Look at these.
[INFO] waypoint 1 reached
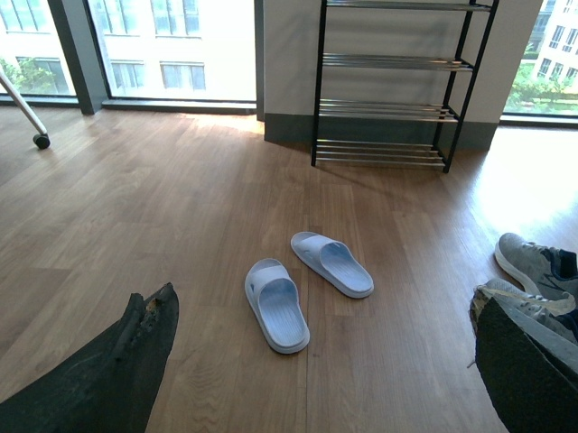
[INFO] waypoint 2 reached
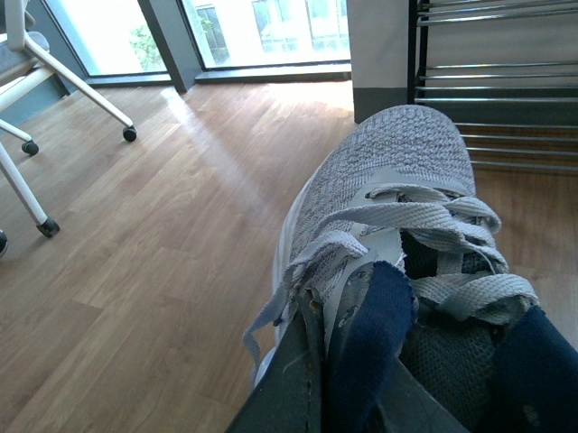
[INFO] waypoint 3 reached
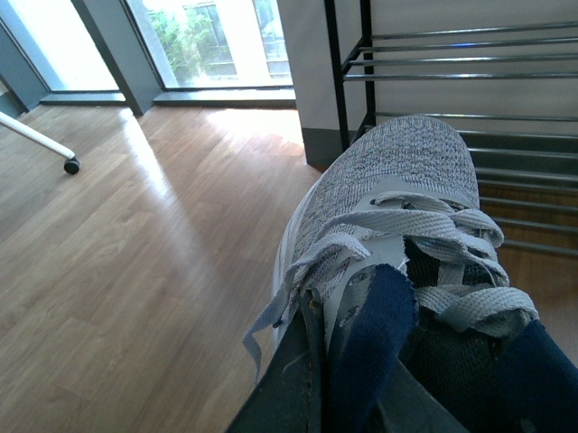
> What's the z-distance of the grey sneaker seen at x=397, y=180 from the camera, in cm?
12.9 cm
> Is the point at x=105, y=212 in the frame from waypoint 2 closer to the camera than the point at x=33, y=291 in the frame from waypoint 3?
no
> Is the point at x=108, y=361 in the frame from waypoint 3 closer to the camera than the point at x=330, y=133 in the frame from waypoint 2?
yes
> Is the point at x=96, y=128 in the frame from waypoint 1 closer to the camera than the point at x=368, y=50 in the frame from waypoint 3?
no
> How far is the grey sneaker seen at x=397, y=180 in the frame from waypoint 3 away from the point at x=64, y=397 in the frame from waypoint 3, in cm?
82.3 cm
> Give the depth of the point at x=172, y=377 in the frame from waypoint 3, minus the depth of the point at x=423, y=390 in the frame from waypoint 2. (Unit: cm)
61.1 cm
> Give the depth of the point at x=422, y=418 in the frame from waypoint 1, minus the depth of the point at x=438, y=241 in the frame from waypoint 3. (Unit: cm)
46.8 cm
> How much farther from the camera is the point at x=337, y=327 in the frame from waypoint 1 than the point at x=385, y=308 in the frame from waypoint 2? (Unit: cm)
65.2 cm
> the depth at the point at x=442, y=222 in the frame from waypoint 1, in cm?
102.6 cm
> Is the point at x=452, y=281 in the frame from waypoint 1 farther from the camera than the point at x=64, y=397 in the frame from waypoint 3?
yes
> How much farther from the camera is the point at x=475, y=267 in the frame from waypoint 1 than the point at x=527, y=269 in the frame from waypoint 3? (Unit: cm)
20.0 cm
